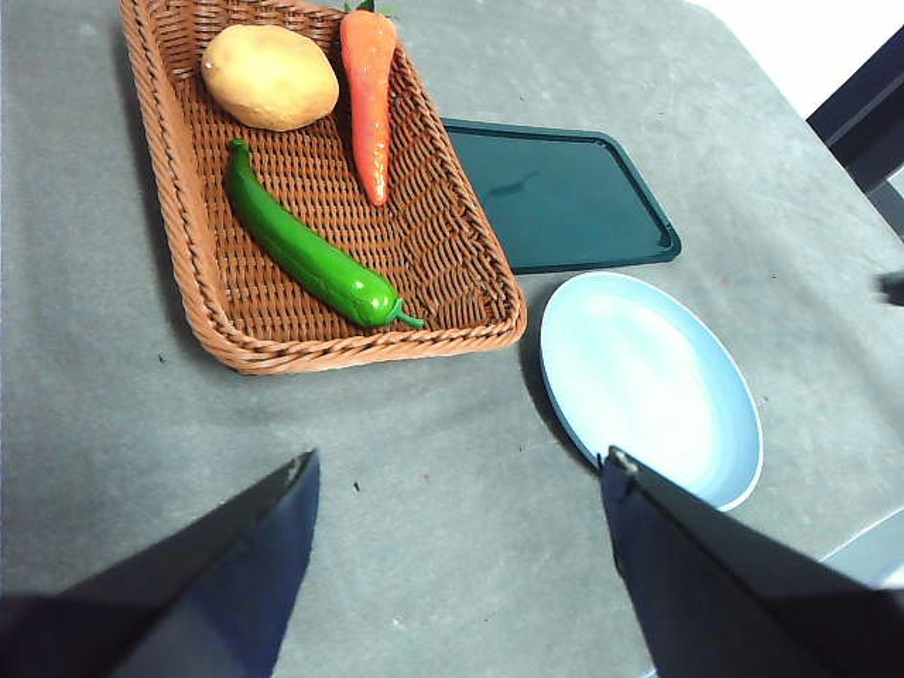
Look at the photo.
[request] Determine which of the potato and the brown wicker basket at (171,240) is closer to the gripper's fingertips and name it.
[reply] the brown wicker basket
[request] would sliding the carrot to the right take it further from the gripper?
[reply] no
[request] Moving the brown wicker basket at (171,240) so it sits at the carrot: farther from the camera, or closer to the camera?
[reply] farther
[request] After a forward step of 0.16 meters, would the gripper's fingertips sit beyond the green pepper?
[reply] no
